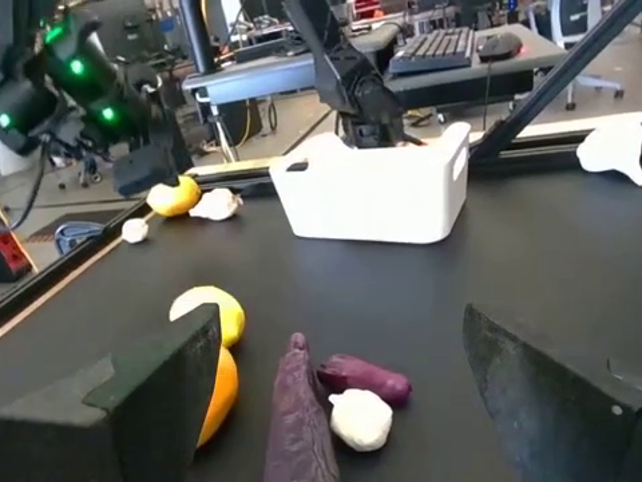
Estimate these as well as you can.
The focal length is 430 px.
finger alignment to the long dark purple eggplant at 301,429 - left 1.2 centimeters; down 11.2 centimeters
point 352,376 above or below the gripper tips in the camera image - below
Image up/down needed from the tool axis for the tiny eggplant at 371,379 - down
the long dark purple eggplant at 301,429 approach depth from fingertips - 8.3 centimeters
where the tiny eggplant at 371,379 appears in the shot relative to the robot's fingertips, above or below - below
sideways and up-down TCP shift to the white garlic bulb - right 2.1 centimeters; down 11.7 centimeters
